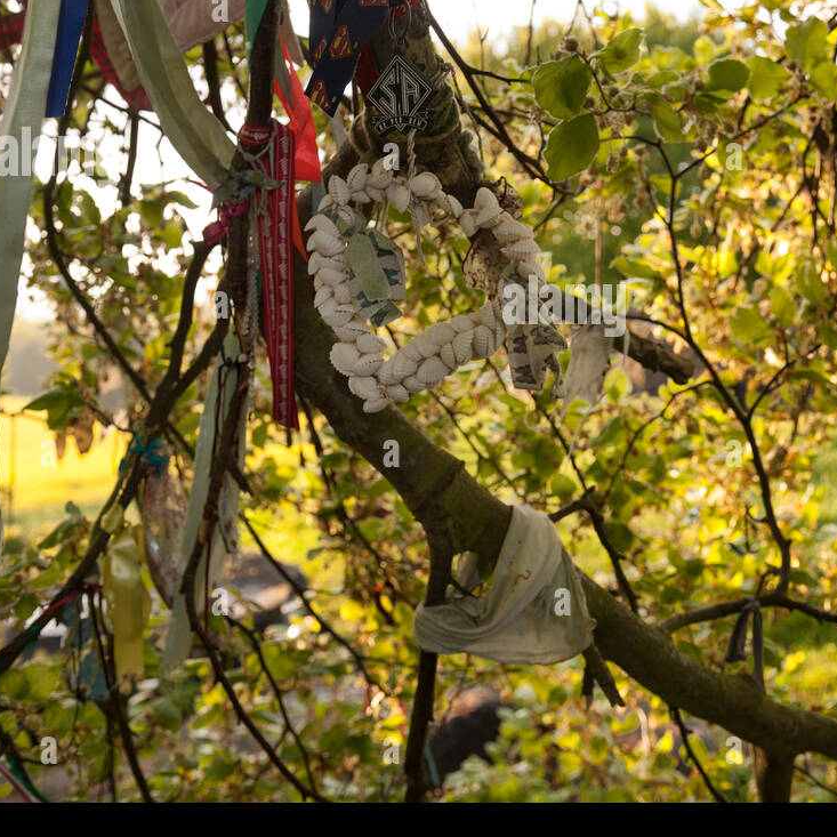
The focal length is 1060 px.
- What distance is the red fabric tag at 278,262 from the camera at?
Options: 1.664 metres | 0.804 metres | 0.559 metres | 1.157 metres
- 0.804 metres
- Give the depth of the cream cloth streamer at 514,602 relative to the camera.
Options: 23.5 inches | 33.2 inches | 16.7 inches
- 33.2 inches
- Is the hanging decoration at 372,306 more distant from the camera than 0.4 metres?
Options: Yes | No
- Yes
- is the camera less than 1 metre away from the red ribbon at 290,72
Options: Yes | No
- Yes
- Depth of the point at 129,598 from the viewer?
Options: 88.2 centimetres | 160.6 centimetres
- 88.2 centimetres
